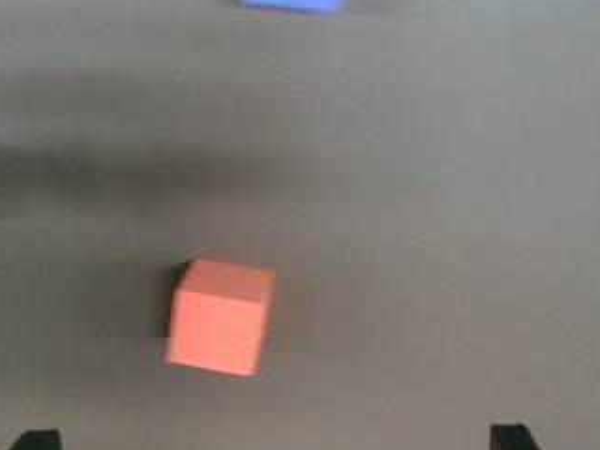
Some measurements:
How far back from the lens is pixel (x=267, y=87)? Reply in plain English.
=> Along the camera's viewing axis, pixel (x=267, y=87) is 530 millimeters out.
distance from camera to pixel (x=145, y=297)? Reply in plain English.
=> Pixel (x=145, y=297) lies at roughly 601 millimeters from the camera.
Check whether the distance from the camera to pixel (x=315, y=330) exceeds 400 millimeters.
=> yes
Checking: how far is pixel (x=38, y=98) from my camera right now? Reply in plain English.
=> The range from the camera to pixel (x=38, y=98) is 549 millimeters.
